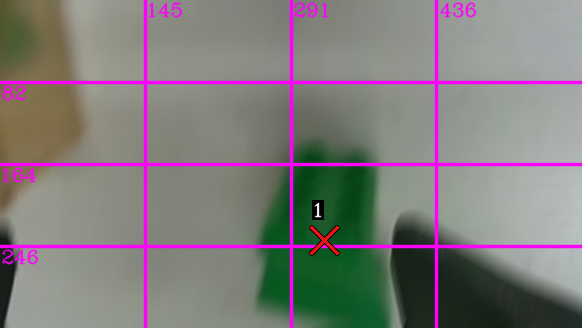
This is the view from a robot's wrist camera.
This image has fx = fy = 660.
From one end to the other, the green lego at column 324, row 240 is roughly 5.8 cm.
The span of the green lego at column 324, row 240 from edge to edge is 3.2 cm.
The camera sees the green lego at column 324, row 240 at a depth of 18.3 cm.
